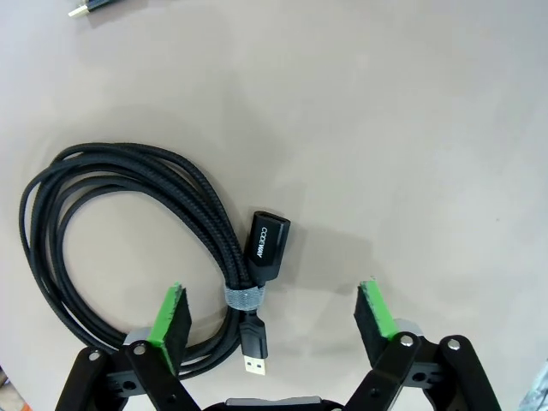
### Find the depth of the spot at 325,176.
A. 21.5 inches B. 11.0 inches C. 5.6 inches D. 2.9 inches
C

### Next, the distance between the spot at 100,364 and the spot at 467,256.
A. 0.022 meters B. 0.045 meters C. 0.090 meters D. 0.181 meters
D

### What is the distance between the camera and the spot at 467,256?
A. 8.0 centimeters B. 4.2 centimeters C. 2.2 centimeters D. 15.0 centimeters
D

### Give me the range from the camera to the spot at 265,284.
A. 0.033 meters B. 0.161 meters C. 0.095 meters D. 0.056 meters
B

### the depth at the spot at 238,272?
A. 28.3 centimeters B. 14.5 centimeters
B

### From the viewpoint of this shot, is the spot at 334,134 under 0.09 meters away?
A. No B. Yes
A

